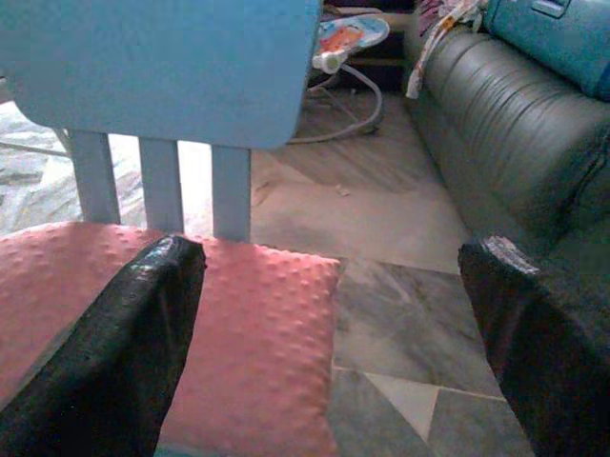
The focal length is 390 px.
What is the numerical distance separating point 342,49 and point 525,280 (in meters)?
1.429

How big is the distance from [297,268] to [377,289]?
0.469m

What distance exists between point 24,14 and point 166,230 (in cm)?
26.6

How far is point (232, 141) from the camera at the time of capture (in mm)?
428

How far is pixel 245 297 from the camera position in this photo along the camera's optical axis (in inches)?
15.23

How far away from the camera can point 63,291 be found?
36.8 cm

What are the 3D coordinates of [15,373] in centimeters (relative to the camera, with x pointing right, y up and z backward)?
(-24.5, -12.7, -32.4)

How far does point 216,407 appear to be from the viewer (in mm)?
314

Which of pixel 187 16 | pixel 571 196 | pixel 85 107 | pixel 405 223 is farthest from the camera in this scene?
pixel 405 223

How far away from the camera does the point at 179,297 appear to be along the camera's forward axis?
83 mm

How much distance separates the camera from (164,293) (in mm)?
74

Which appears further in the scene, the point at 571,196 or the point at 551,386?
the point at 571,196

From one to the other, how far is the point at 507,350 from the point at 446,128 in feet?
3.347

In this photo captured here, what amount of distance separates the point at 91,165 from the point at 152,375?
1.551 ft

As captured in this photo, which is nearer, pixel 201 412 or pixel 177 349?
pixel 177 349

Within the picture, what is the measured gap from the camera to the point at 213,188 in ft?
1.504

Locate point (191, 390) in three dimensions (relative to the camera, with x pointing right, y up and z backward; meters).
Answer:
(-0.096, -0.140, -0.320)

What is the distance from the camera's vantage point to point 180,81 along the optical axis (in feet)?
1.325

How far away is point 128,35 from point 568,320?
0.444m

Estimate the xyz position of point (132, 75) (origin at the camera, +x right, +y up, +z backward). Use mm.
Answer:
(-184, 157, -408)

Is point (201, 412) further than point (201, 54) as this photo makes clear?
No

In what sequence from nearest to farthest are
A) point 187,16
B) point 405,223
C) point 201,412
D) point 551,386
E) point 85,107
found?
1. point 551,386
2. point 201,412
3. point 187,16
4. point 85,107
5. point 405,223

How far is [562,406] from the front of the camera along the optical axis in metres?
0.066
